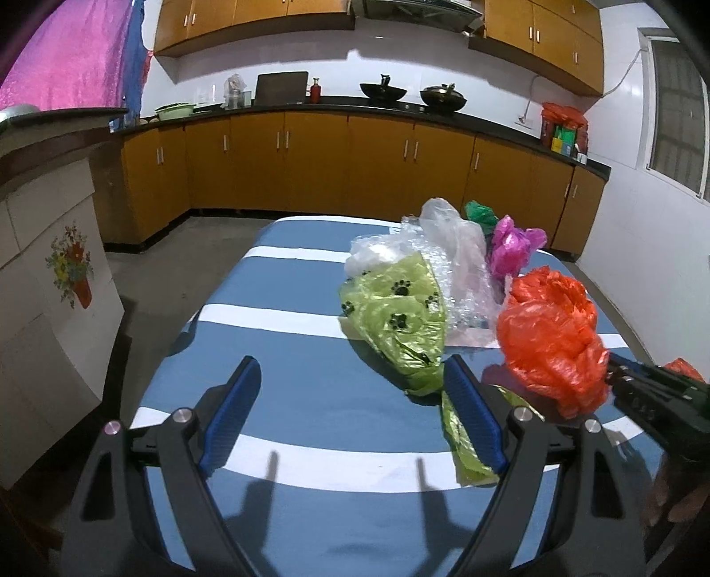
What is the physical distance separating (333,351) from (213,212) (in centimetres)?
197.6

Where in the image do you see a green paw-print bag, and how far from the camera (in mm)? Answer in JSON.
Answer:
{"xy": [400, 320], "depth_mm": 216}

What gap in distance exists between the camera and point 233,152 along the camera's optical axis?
1469mm

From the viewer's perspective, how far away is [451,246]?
252mm

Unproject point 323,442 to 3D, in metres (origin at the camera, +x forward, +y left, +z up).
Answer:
(0.157, 0.020, -0.098)

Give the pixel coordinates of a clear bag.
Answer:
(448, 258)

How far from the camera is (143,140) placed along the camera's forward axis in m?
1.043

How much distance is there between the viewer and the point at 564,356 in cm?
15.6

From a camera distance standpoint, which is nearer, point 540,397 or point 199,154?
point 540,397

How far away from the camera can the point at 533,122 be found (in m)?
1.581

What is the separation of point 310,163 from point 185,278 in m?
0.972

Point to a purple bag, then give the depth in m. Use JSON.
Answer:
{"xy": [510, 249], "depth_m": 0.262}

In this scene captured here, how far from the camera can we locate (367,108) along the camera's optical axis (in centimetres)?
130.1

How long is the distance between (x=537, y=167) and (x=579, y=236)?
70.6 cm

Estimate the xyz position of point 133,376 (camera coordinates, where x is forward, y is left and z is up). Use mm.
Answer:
(678, 761, -298)

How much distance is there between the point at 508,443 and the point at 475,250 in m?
0.212

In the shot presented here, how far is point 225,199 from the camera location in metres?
1.662

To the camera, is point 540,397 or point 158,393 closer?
point 158,393

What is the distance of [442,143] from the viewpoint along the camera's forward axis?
4.504 feet

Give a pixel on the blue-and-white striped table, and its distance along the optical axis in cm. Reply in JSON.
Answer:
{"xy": [284, 337], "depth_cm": 23.2}

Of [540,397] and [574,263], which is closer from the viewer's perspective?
[540,397]
